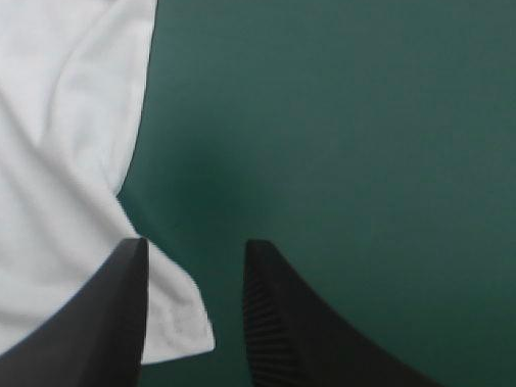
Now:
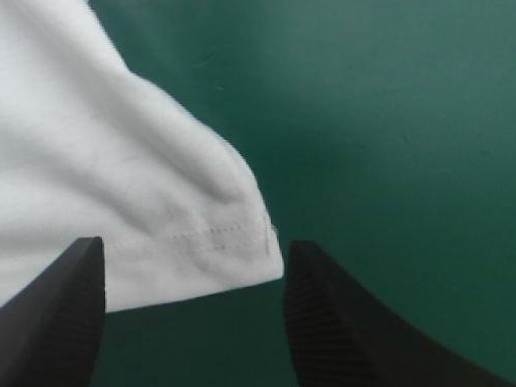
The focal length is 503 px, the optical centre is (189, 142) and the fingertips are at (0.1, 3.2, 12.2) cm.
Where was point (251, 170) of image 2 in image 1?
[198, 286]
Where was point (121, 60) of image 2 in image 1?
[132, 226]
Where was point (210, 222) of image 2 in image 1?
[174, 316]
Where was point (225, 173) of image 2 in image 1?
[183, 287]
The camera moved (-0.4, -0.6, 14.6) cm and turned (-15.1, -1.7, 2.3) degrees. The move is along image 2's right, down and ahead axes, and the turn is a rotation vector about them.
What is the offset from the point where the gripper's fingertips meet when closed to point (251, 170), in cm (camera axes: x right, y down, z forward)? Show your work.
Match in image 1: (198, 286)
Lens distortion: small
With the camera's turn undone = (198, 286) rotated by (15.1, 1.7, -2.3) degrees = (215, 149)
Disparity in x = 215 - 251 = -36 px
Pixels from centre = 215 - 189 = 26 px
Depth = (focal length × move right - pixels from centre × move ahead) / disparity = (503 × (-0.4) - 26 × 14.6) / (-36) = (-201.2 - 379.6) / (-36) = -580.8 / (-36) = 16.1 cm
Right of the camera = (x - centre x) × depth / focal length = (251 - 189) × 16.1 / 503 = 2.0 cm
Down from the camera = (y - centre y) × depth / focal length = (170 - 142) × 16.1 / 503 = 0.9 cm
From the fingertips = (right, down, depth) - fingertips = (2.0, 0.9, 16.1) - (0.1, 3.2, 12.2) = (1.9, -2.3, 3.9) cm
Between the fingers? no
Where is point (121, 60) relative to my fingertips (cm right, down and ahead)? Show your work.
Match in image 1: (132, 226)
Lens distortion: small, but there's too little parallax to triangulate reliably
Depth ≈ 14.6 cm
Right of the camera = (x - centre x) × depth / focal length = (121 - 189) × 14.6 / 503 = -2.0 cm
Down from the camera = (y - centre y) × depth / focal length = (60 - 142) × 14.6 / 503 = -2.4 cm
From the fingertips = (right, down, depth) - fingertips = (-2.0, -2.4, 14.6) - (0.1, 3.2, 12.2) = (-2.1, -5.6, 2.4) cm
Between the fingers? no
